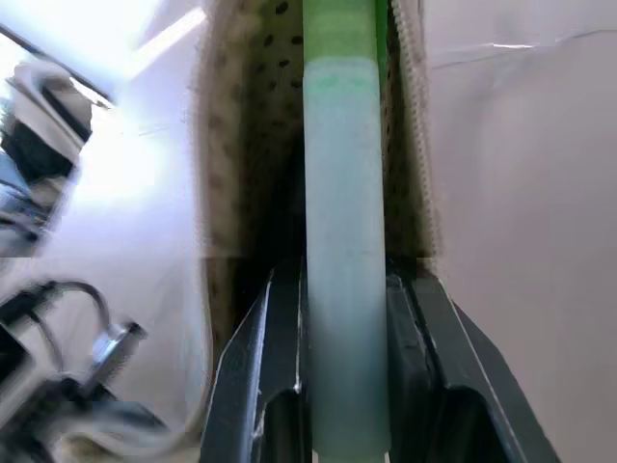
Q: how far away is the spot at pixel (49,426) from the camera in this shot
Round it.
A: about 0.18 m
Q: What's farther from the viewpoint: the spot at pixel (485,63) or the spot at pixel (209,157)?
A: the spot at pixel (485,63)
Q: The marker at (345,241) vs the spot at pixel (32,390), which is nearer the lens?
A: the marker at (345,241)
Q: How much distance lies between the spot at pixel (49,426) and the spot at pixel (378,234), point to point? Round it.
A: about 0.19 m
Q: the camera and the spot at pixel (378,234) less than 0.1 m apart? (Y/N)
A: Y
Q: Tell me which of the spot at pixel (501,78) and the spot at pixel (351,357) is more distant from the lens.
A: the spot at pixel (501,78)
